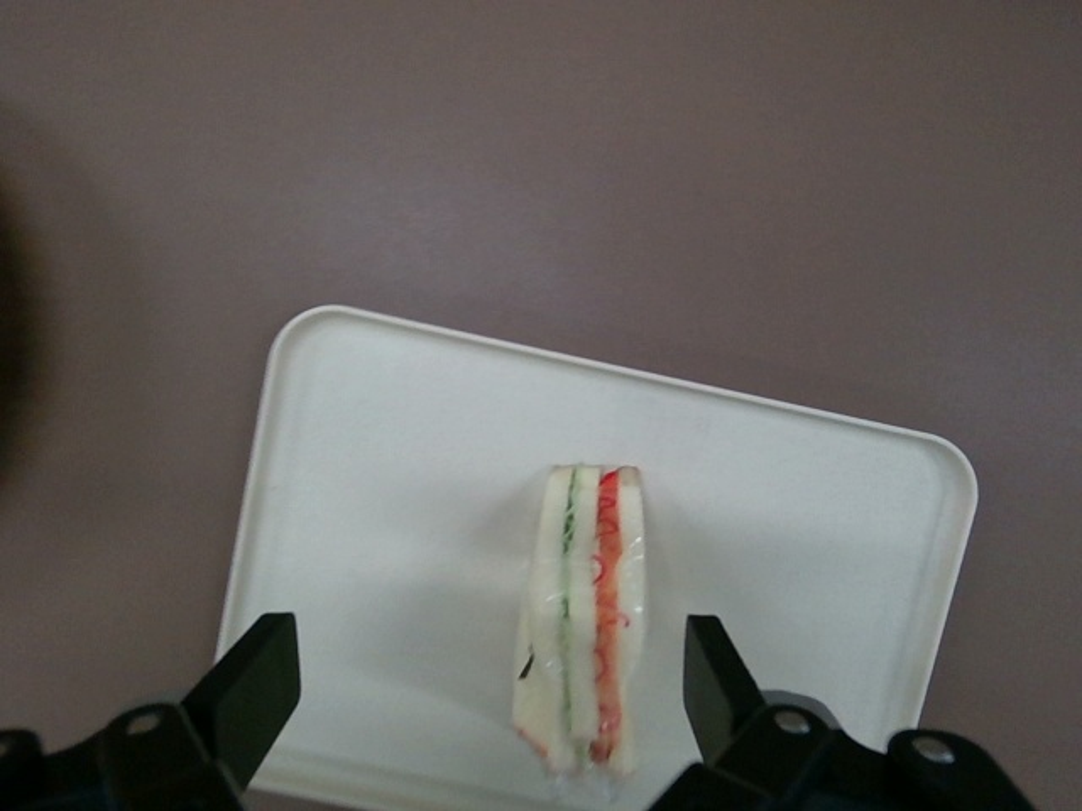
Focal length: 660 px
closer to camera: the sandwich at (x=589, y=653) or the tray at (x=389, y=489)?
The sandwich

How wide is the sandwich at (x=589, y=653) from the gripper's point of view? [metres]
0.06 metres

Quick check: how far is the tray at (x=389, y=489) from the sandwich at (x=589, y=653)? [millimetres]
139 millimetres

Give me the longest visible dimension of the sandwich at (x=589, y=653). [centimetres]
14 centimetres

